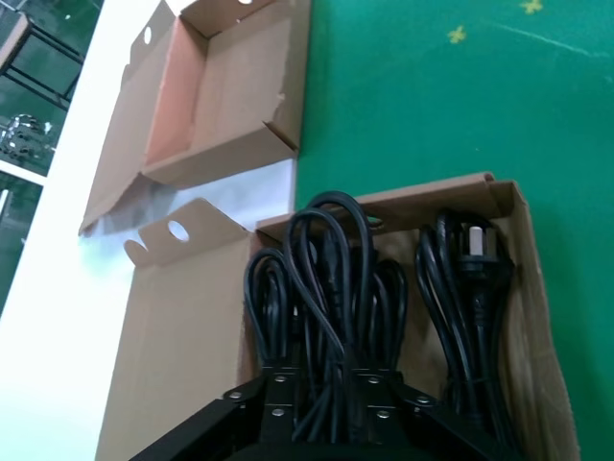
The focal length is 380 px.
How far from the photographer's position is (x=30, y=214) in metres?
2.817

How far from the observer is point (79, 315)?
19.54 inches

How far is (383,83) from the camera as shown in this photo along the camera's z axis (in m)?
0.341

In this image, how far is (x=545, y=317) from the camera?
176 mm

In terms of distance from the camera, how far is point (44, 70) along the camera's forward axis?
3548 millimetres

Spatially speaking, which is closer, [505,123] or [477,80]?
[505,123]

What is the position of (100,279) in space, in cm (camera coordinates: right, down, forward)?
(-27.1, 6.9, 49.7)

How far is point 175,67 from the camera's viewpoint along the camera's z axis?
479 mm

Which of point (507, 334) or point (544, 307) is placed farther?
point (507, 334)

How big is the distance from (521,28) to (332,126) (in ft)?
0.547

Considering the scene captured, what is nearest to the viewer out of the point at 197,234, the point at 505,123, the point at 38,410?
the point at 505,123

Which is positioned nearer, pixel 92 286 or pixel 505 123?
pixel 505 123

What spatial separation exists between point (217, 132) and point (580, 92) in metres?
0.352

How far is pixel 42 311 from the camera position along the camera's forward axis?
558 mm

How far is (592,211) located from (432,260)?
10.0 centimetres

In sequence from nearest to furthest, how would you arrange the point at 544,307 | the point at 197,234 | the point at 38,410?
the point at 544,307 → the point at 197,234 → the point at 38,410

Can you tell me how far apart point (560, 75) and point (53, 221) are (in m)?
0.726

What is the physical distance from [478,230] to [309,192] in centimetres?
16.6

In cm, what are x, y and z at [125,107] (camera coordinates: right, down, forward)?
(-27.5, -18.5, 57.3)

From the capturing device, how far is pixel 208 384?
29.6 cm

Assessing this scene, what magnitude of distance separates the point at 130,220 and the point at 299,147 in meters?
0.269

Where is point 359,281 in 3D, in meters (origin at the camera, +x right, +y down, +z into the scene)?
(0.034, 0.033, 0.230)

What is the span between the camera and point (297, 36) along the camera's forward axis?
38.6 centimetres
